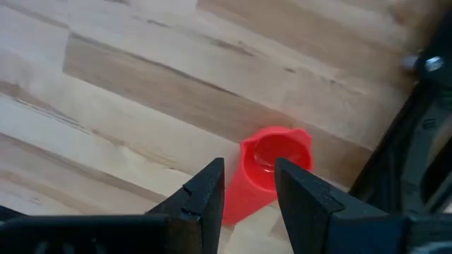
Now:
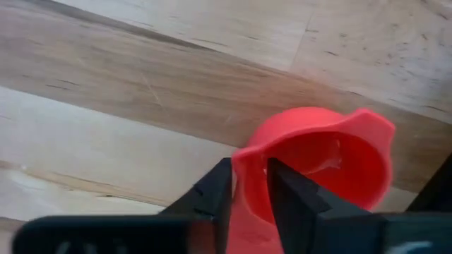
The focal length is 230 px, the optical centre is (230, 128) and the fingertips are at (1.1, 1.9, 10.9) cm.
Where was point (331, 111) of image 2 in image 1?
[286, 128]
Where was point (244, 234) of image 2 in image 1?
[242, 190]
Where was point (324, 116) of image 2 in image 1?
[282, 129]
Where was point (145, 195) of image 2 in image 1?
[191, 170]
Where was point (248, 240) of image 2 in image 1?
[243, 195]
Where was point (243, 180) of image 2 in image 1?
[243, 157]
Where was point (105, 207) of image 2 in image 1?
[167, 175]
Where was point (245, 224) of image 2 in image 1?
[243, 183]
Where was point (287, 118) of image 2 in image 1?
[266, 129]
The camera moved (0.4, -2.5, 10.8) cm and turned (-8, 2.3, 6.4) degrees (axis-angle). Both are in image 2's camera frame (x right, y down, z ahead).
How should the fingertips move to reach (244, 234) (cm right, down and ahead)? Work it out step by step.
Match in image 1: (242, 190)
Lens distortion: small
Without the rotation = (242, 190) rotated by (8, -2.3, -6.4) degrees = (237, 155)
Shift in y = 155 − 234 = -79 px
Pixels from centre = 155 − 128 = 27 px
Depth = (focal length × move down − pixels from centre × move ahead) ÷ shift = (230 × (-2.5) − 27 × 10.8) ÷ (-79) = (-575 − 291.6) ÷ (-79) = -866.6 ÷ (-79) = 11.0 cm
Right of the camera = (x − centre x) × depth ÷ focal length = (244 − 230) × 11.0 ÷ 230 = 0.7 cm
Down from the camera = (y − centre y) × depth ÷ focal length = (234 − 128) × 11.0 ÷ 230 = 5.1 cm
From the fingertips = (right, down, depth) − fingertips = (0.7, 5.1, 11.0) − (1.1, 1.9, 10.9) = (-0.4, 3.2, 0.1) cm
Between the fingers? no
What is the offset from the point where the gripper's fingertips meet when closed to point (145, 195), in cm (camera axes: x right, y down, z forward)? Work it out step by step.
Match in image 1: (191, 170)
Lens distortion: small
Without the rotation = (191, 170) rotated by (8, -2.3, -6.4) degrees = (185, 142)
Shift in y = 142 − 195 = -53 px
Pixels from centre = 142 − 128 = 14 px
Depth = (focal length × move down − pixels from centre × move ahead) ÷ shift = (230 × (-2.5) − 14 × 10.8) ÷ (-53) = (-575 − 151.2) ÷ (-53) = -726.2 ÷ (-53) = 13.7 cm
Right of the camera = (x − centre x) × depth ÷ focal length = (145 − 230) × 13.7 ÷ 230 = -5.1 cm
Down from the camera = (y − centre y) × depth ÷ focal length = (195 − 128) × 13.7 ÷ 230 = 4.0 cm
From the fingertips = (right, down, depth) − fingertips = (-5.1, 4.0, 13.7) − (1.1, 1.9, 10.9) = (-6.2, 2.1, 2.8) cm
Between the fingers? no
